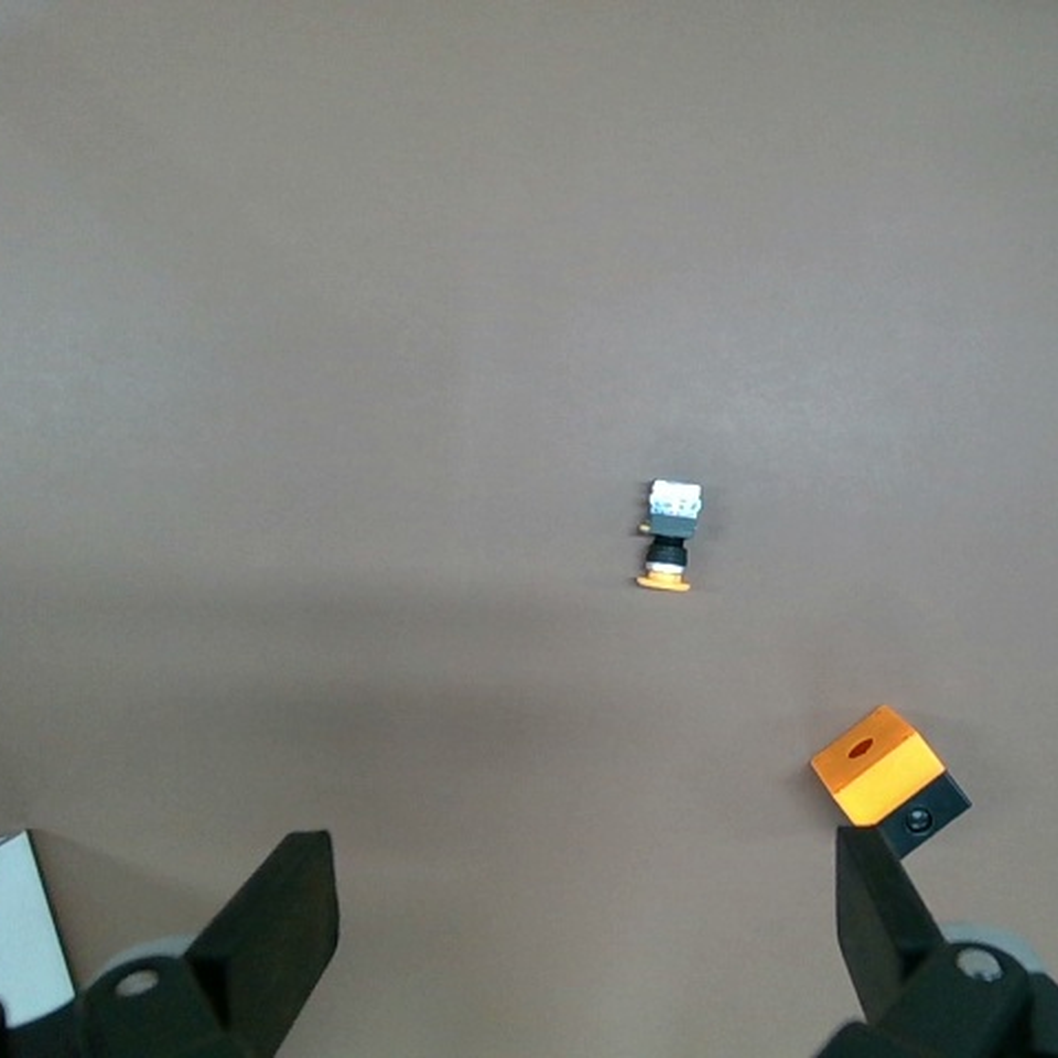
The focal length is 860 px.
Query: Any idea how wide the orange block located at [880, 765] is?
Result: Probably around 7.1cm.
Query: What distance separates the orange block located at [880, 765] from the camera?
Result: 56.8cm from the camera.
